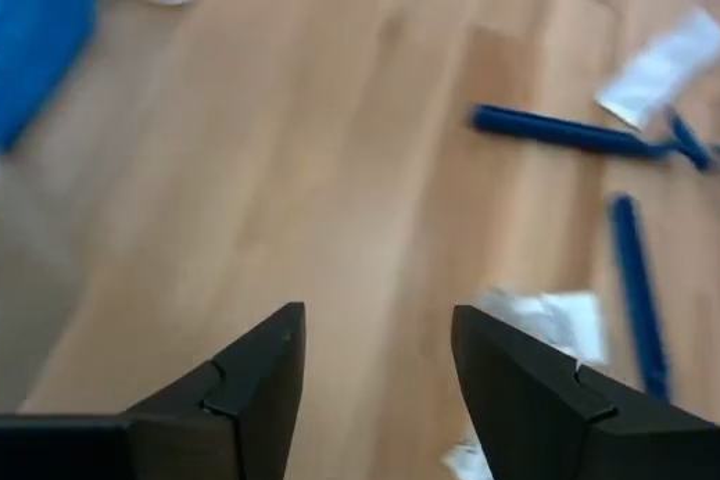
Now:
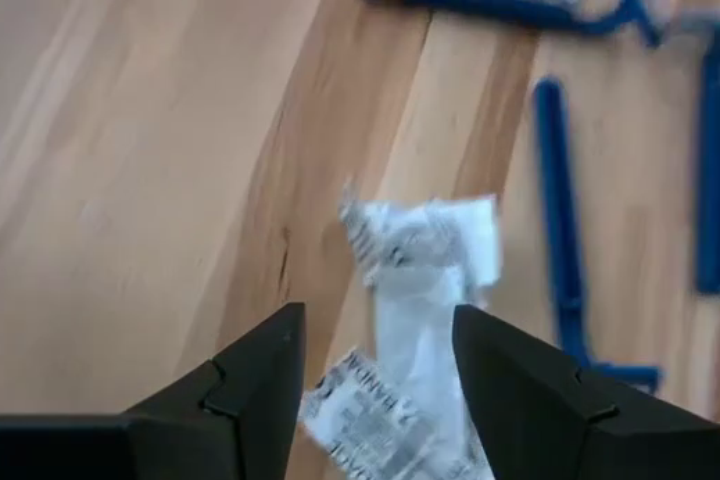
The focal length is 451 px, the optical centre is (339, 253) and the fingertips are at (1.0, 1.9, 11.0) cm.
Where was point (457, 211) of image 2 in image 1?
[563, 302]
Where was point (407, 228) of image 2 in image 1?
[525, 313]
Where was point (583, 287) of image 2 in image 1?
[665, 363]
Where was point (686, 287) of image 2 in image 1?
out of view
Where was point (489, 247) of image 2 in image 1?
[592, 331]
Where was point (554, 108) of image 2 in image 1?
[628, 218]
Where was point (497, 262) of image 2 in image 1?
[601, 346]
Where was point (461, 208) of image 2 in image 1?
[566, 300]
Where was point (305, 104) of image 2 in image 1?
[433, 216]
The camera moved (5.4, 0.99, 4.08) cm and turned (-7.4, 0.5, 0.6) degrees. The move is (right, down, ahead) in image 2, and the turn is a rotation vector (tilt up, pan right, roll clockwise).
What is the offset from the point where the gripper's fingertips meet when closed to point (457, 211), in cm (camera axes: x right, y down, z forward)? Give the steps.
In image 1: (563, 302)
Lens distortion: small
With the camera's turn undone = (563, 302) rotated by (7.4, -0.5, -0.6) degrees = (557, 241)
Shift in x = 557 - 457 = 100 px
Pixels from centre = 557 - 339 = 218 px
Depth = (focal length * move right - pixels from centre * move ahead) / shift = (451 * 5.4 - 218 * 4.08) / 100 = (2435.4 - 889.44) / 100 = 1545.96 / 100 = 15.5 cm
Right of the camera = (x - centre x) * depth / focal length = (457 - 339) * 15.5 / 451 = 4.1 cm
Down from the camera = (y - centre y) * depth / focal length = (211 - 253) * 15.5 / 451 = -1.4 cm
Offset = (right, down, depth) - fingertips = (4.1, -1.4, 15.5) - (1.0, 1.9, 11.0) = (3.1, -3.3, 4.5) cm
If I closed now, would that point be between the fingertips? no
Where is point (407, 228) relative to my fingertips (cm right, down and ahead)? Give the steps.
In image 1: (525, 313)
Lens distortion: small
With the camera's turn undone = (525, 313) rotated by (7.4, -0.5, -0.6) degrees = (519, 252)
Shift in x = 519 - 407 = 112 px
Pixels from centre = 519 - 339 = 180 px
Depth = (focal length * move right - pixels from centre * move ahead) / shift = (451 * 5.4 - 180 * 4.08) / 112 = (2435.4 - 734.4) / 112 = 1701 / 112 = 15.2 cm
Right of the camera = (x - centre x) * depth / focal length = (407 - 339) * 15.2 / 451 = 2.3 cm
Down from the camera = (y - centre y) * depth / focal length = (228 - 253) * 15.2 / 451 = -0.8 cm
Offset = (right, down, depth) - fingertips = (2.3, -0.8, 15.2) - (1.0, 1.9, 11.0) = (1.3, -2.7, 4.2) cm
If I closed now, would that point be between the fingertips? no
